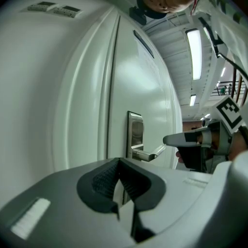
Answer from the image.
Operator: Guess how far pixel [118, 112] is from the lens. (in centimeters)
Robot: 18.4
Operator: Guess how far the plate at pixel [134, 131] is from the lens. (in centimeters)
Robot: 21.1
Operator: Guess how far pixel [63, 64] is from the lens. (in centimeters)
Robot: 7.7
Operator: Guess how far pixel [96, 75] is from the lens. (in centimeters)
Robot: 13.2
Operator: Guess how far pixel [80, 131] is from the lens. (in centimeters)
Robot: 10.6
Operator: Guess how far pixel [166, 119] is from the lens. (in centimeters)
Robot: 54.1
